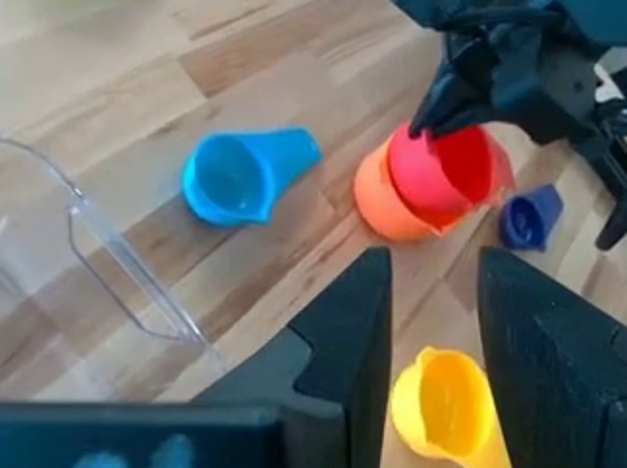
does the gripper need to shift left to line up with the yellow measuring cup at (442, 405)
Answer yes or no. no
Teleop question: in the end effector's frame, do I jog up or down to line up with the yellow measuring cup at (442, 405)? down
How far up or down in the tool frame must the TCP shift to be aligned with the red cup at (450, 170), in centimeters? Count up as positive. -10.2
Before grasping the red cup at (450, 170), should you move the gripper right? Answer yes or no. yes
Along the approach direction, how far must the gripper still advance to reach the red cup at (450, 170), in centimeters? 33.6
